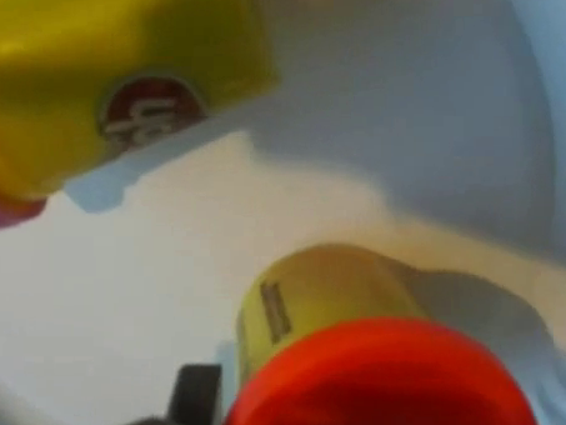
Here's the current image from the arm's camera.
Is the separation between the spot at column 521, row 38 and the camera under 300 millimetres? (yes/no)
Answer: Yes.
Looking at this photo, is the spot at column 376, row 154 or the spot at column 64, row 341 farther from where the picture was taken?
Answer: The spot at column 64, row 341.
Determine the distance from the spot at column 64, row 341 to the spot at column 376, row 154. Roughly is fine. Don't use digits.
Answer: Eighty-three millimetres.
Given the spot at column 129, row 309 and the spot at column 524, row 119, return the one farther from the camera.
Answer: The spot at column 129, row 309.
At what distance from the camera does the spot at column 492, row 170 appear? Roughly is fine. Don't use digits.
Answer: One hundred seventy-five millimetres.
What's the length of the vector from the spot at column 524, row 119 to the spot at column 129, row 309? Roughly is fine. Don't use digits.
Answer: Ninety-two millimetres.
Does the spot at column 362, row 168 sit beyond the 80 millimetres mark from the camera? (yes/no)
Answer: Yes.
